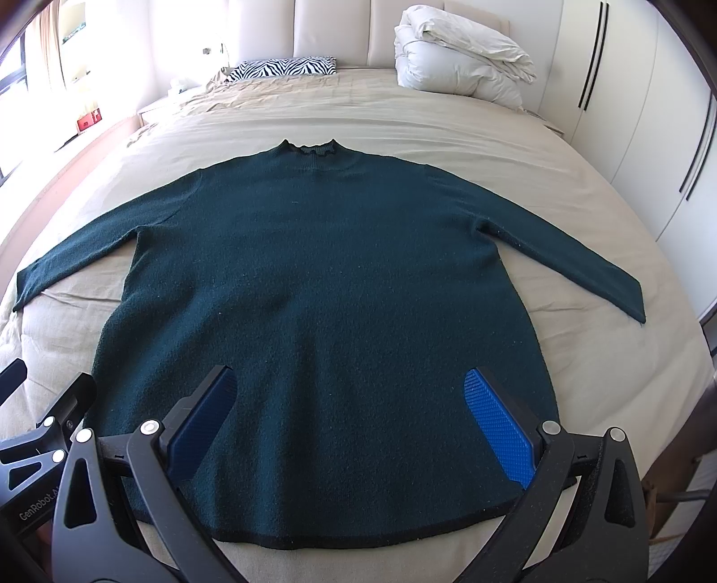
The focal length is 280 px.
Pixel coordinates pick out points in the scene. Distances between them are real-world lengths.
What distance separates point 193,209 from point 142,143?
1.875 ft

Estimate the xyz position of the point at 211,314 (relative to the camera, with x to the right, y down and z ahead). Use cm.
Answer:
(-14.4, 2.7, 25.8)

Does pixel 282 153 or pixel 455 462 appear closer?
pixel 455 462

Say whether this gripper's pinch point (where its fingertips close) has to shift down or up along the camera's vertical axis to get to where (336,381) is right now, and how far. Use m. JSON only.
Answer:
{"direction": "down", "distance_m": 0.044}

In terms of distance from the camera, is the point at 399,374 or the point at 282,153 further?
the point at 282,153

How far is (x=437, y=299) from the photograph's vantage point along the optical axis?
287 millimetres

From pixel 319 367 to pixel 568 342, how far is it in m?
0.30

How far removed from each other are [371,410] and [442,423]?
63mm

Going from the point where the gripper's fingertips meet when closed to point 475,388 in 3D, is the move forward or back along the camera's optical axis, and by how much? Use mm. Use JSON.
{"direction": "back", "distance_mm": 28}

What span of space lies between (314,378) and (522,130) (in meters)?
1.08

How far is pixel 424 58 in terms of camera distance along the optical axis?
0.87m

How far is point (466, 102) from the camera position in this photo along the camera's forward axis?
2.960ft

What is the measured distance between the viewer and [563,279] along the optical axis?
0.32 metres

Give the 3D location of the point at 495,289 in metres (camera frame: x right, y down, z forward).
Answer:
(0.171, 0.001, 0.299)

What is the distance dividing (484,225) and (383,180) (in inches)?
6.92

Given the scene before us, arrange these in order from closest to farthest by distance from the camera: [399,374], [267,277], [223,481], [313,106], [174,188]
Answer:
[223,481]
[399,374]
[267,277]
[174,188]
[313,106]

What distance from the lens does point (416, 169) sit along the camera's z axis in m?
0.46

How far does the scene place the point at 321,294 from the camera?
284 mm

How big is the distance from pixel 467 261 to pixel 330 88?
1033mm

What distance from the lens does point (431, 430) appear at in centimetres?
20.4

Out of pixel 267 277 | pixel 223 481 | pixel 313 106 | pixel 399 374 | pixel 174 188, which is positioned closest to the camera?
pixel 223 481

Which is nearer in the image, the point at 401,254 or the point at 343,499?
the point at 343,499

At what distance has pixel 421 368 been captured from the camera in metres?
0.24

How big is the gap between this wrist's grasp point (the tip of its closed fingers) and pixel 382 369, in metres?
0.12

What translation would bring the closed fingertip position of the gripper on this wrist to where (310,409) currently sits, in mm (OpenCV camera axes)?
(-35, 63, 83)

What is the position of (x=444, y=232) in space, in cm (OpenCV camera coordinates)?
(12.5, -7.6, 35.5)

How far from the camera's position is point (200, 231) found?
13.18 inches
